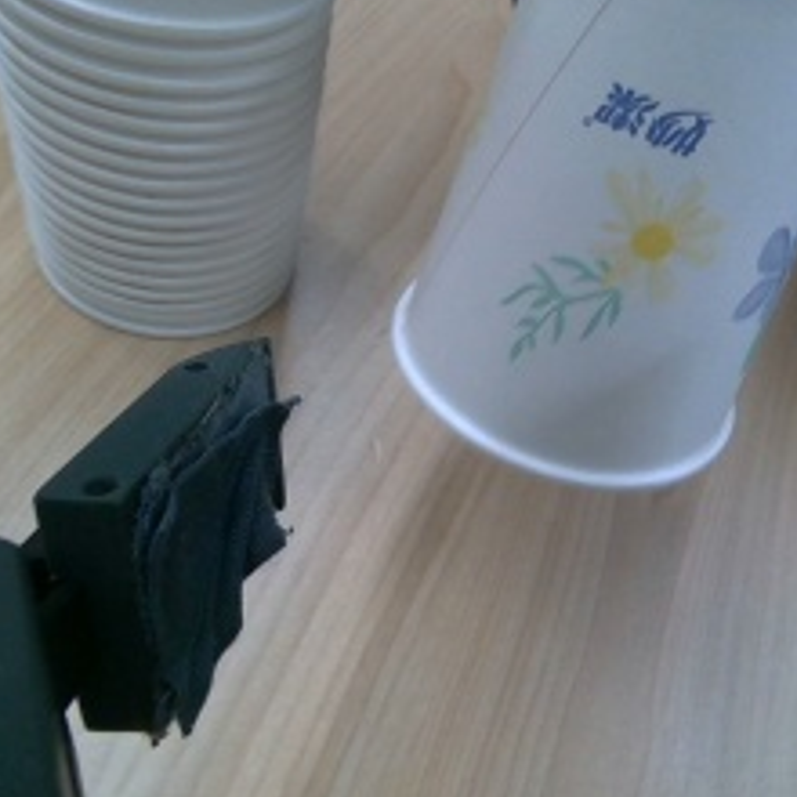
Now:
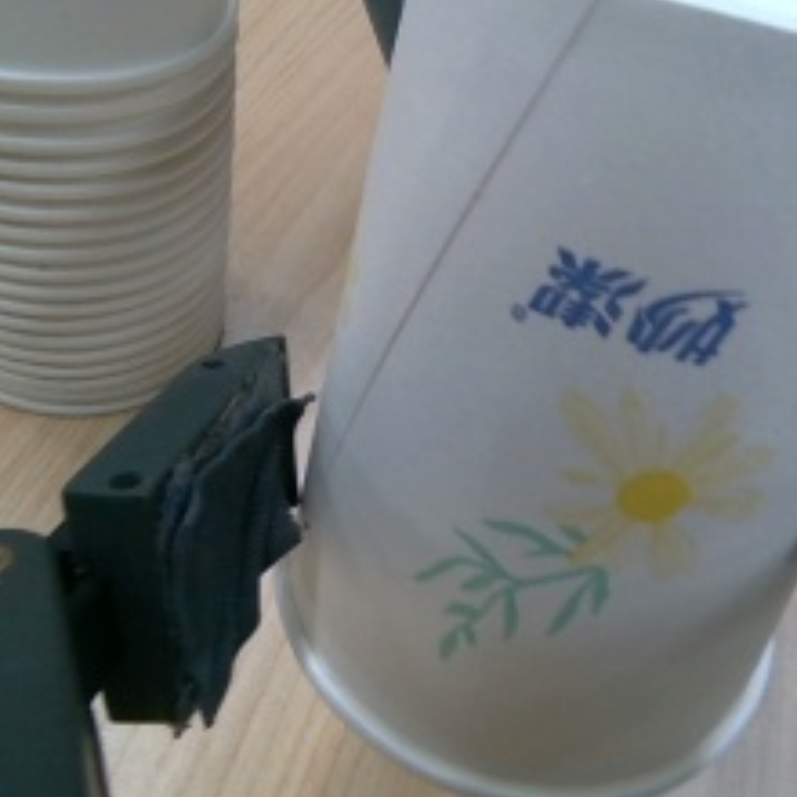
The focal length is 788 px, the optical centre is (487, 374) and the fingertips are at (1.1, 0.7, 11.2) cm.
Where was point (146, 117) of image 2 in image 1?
[255, 64]
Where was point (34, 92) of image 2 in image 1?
[161, 36]
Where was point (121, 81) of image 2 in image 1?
[237, 30]
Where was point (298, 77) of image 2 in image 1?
[370, 36]
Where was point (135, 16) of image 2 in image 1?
out of view
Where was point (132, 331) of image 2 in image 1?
[221, 261]
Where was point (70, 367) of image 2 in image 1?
[163, 292]
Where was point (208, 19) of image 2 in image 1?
out of view
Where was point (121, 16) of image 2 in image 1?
out of view
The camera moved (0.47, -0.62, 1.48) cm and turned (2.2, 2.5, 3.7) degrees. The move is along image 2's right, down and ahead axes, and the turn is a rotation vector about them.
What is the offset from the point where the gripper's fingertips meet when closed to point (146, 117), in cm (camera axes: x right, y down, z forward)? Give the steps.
Match in image 1: (255, 64)
Lens distortion: small
Without the rotation = (255, 64) rotated by (-2.2, -2.5, -3.7) degrees = (202, 111)
Shift in x = 202 − 146 = 56 px
Pixels from centre = 202 − 487 = -285 px
Depth = (focal length × move right − pixels from centre × move ahead) / shift = (788 × 0.47 − (-285) × 1.48) / 56 = (370.36 − (-421.8)) / 56 = 792.16 / 56 = 14.1 cm
Right of the camera = (x − centre x) × depth / focal length = (146 − 487) × 14.1 / 788 = -6.1 cm
Down from the camera = (y − centre y) × depth / focal length = (117 − 374) × 14.1 / 788 = -4.6 cm
From the fingertips = (right, down, depth) − fingertips = (-6.1, -4.6, 14.1) − (1.1, 0.7, 11.2) = (-7.2, -5.3, 2.9) cm
Between the fingers? no
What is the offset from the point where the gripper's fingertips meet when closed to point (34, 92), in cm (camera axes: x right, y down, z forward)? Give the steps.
Match in image 1: (161, 36)
Lens distortion: small
Without the rotation = (161, 36) rotated by (-2.2, -2.5, -3.7) degrees = (105, 88)
Shift in x = 105 − 34 = 71 px
Pixels from centre = 105 − 487 = -382 px
Depth = (focal length × move right − pixels from centre × move ahead) / shift = (788 × 0.47 − (-382) × 1.48) / 71 = (370.36 − (-565.36)) / 71 = 935.72 / 71 = 13.2 cm
Right of the camera = (x − centre x) × depth / focal length = (34 − 487) × 13.2 / 788 = -7.6 cm
Down from the camera = (y − centre y) × depth / focal length = (92 − 374) × 13.2 / 788 = -4.7 cm
From the fingertips = (right, down, depth) − fingertips = (-7.6, -4.7, 13.2) − (1.1, 0.7, 11.2) = (-8.7, -5.4, 2.0) cm
Between the fingers? no
